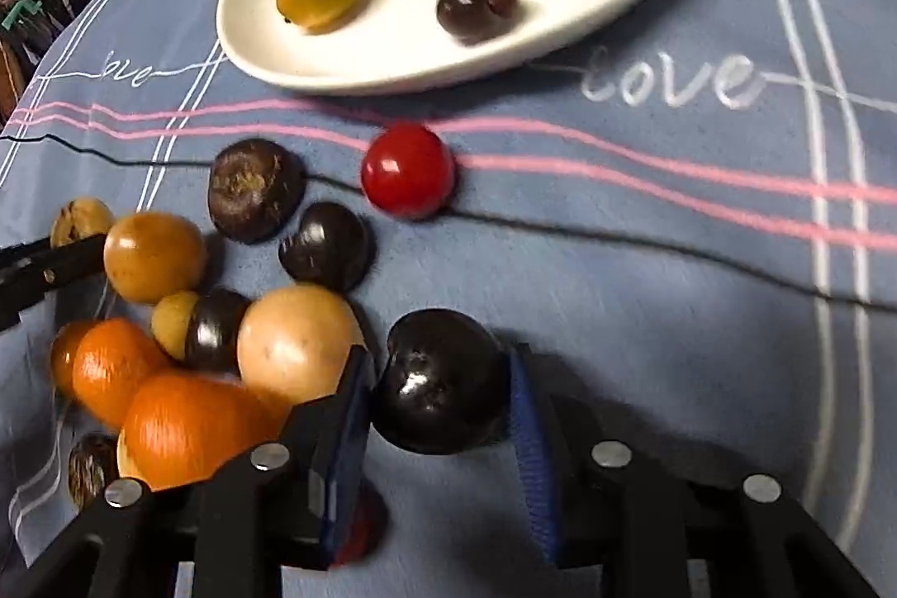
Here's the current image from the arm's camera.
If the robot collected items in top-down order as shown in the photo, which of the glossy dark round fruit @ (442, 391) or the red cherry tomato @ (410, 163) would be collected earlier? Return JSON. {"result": "the red cherry tomato"}
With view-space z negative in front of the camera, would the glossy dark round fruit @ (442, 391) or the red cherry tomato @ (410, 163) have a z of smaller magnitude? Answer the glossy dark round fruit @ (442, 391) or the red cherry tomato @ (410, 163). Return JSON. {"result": "the glossy dark round fruit"}
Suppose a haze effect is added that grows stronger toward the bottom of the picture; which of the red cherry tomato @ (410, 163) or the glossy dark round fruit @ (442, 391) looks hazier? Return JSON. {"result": "the glossy dark round fruit"}
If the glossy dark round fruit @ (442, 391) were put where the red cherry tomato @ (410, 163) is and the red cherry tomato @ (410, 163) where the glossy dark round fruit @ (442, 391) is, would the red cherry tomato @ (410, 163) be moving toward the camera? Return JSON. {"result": "yes"}
